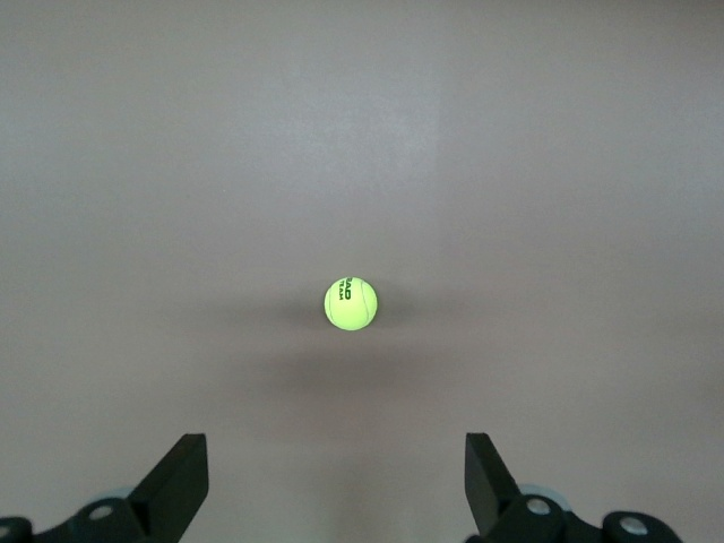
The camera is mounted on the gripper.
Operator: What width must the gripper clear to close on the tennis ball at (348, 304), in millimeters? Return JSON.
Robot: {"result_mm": 65}
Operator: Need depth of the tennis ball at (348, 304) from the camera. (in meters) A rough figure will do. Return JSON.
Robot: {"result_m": 0.51}
